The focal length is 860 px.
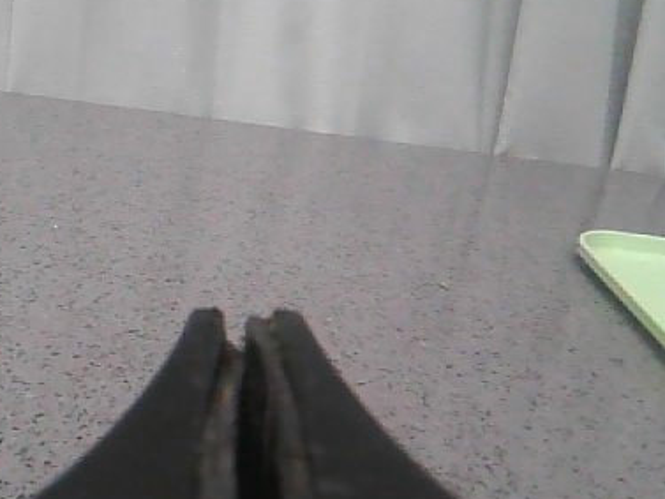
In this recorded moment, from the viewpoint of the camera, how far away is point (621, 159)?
814 millimetres

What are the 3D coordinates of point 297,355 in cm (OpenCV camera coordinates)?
(-0.4, 1.3, 10.5)

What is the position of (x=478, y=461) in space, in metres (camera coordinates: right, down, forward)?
(0.051, 0.075, 0.323)

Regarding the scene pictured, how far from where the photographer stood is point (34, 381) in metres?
0.320

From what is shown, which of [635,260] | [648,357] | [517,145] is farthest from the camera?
[517,145]

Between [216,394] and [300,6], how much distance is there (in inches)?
26.71

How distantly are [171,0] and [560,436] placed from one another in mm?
523

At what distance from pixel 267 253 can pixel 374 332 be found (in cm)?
9.7

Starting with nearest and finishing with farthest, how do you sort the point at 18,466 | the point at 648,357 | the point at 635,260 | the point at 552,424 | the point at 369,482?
the point at 369,482
the point at 18,466
the point at 552,424
the point at 648,357
the point at 635,260

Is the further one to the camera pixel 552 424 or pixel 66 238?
pixel 66 238

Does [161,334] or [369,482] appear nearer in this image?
[369,482]

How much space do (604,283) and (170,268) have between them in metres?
0.249

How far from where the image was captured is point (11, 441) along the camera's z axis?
0.285 metres

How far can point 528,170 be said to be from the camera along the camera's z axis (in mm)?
761

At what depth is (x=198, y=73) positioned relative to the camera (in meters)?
0.751

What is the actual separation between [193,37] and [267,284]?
0.375 meters

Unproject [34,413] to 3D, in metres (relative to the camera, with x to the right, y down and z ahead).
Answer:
(-0.104, 0.057, 0.301)

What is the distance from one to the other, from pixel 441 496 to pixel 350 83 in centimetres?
70.8

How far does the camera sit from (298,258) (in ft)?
1.559

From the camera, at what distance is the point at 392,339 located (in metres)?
0.401

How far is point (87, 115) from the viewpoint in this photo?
0.710m

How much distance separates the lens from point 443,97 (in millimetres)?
779

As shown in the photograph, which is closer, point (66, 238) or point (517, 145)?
point (66, 238)
